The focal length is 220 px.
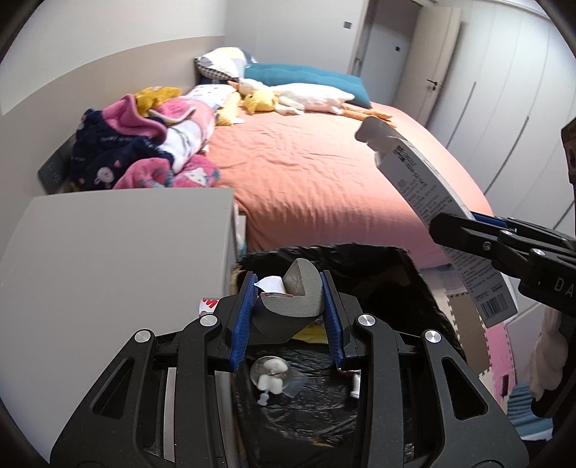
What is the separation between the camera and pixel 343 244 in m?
0.383

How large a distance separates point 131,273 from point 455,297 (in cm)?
154.3

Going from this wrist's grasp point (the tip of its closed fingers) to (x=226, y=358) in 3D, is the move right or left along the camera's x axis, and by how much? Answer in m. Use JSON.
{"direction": "left", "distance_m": 0.021}

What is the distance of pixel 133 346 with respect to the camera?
0.056 m

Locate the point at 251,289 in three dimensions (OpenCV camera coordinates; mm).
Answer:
(-18, 29, 104)

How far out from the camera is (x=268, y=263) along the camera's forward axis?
353mm

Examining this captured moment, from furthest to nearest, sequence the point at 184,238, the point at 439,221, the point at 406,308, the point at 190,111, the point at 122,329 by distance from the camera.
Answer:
the point at 190,111, the point at 406,308, the point at 184,238, the point at 122,329, the point at 439,221

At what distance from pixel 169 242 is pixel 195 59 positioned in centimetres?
159.8

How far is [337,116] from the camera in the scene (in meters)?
1.306

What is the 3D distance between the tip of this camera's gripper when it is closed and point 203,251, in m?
0.139

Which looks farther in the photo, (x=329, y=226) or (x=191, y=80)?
(x=191, y=80)

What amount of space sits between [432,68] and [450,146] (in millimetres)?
979

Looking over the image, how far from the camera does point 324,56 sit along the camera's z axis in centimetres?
205.7

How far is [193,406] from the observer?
1.59 inches

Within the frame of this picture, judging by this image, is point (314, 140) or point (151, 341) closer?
point (151, 341)

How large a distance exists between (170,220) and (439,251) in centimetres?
124.5

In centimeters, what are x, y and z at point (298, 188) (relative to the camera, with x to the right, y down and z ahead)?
(3.4, -14.7, 78.4)

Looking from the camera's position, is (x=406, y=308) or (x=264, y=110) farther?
(x=264, y=110)

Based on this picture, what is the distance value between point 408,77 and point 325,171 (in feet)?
9.031

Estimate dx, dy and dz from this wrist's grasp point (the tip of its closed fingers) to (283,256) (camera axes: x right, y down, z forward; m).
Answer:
(-0.009, 0.010, 0.230)

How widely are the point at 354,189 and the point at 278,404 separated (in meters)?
0.759

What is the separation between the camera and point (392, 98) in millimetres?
2868

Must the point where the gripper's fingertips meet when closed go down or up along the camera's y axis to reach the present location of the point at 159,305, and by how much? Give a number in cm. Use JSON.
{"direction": "down", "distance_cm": 4.1}

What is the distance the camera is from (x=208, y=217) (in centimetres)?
26.5

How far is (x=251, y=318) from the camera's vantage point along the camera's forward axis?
0.329 ft

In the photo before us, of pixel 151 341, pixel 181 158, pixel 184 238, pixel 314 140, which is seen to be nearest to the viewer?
pixel 151 341

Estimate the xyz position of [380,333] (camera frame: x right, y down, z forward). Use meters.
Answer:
(0.033, 0.037, 0.068)
